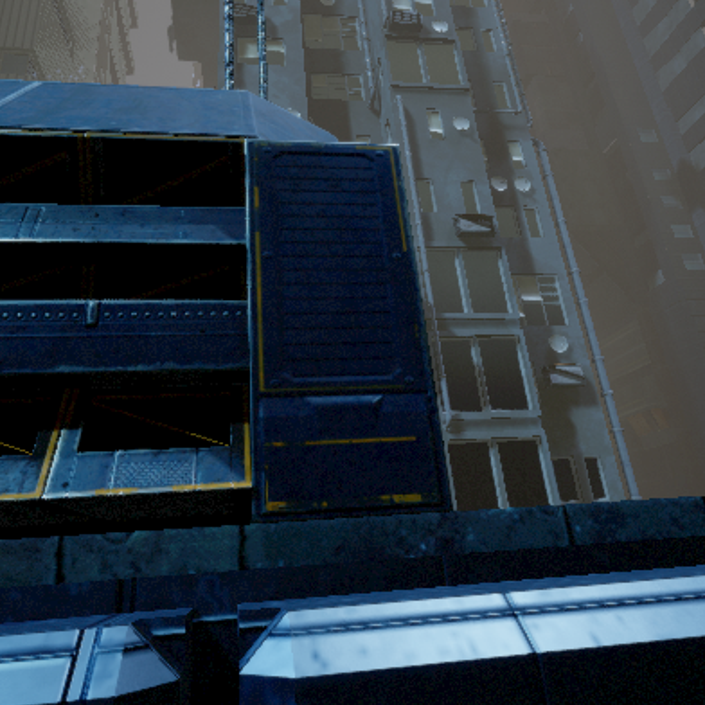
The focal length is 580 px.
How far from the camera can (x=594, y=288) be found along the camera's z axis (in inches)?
1451

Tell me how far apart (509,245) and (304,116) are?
845 centimetres

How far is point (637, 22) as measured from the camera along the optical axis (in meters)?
38.4

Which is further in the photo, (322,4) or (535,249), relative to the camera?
(322,4)

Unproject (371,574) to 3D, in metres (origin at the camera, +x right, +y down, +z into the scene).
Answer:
(0.04, 0.53, 1.44)

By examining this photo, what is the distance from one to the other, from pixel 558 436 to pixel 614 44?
1285 inches

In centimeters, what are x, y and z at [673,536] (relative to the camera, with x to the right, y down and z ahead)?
(84, 48, 162)

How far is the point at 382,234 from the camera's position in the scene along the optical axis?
177 centimetres

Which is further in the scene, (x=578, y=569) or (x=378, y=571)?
(x=578, y=569)

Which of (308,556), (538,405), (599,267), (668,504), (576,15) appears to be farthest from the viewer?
(576,15)

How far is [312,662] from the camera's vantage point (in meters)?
0.98

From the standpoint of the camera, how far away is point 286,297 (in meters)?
1.64

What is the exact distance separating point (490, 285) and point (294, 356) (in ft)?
56.7

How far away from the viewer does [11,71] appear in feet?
78.8

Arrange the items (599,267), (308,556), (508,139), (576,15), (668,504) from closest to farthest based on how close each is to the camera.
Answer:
1. (308,556)
2. (668,504)
3. (508,139)
4. (599,267)
5. (576,15)

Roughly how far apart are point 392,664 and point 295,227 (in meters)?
1.18

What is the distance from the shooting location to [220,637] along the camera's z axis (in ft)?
4.38

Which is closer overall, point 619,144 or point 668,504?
point 668,504

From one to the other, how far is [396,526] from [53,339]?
1.02 meters

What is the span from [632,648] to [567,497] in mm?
18257

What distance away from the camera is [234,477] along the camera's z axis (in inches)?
57.7

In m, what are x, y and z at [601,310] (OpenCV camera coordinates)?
(15.72, -2.85, 37.40)

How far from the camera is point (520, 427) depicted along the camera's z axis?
54.5 ft
